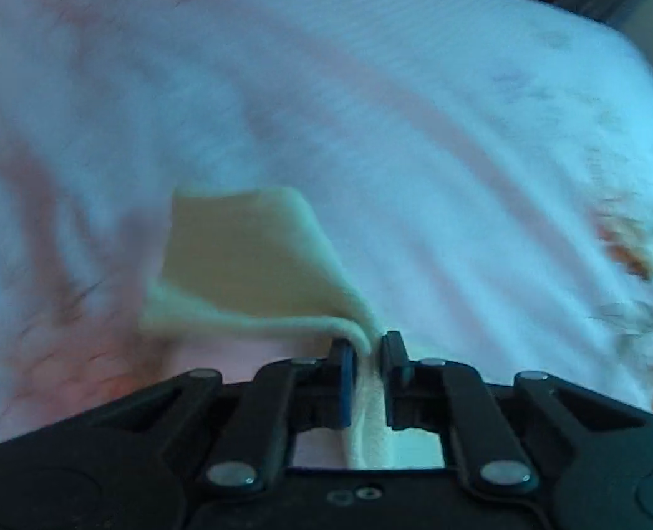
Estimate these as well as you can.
From where the picture was taken, point (47, 397) is about 0.138 metres away.
Going straight from point (148, 3) to point (333, 151) covers 0.145 metres.
Checking point (427, 506) against point (594, 49), the farther from the camera turns out to be point (594, 49).
The camera is separated from point (333, 151) by 0.244 metres.
Depth comparison of point (448, 477) and point (87, 19): the farther is point (87, 19).
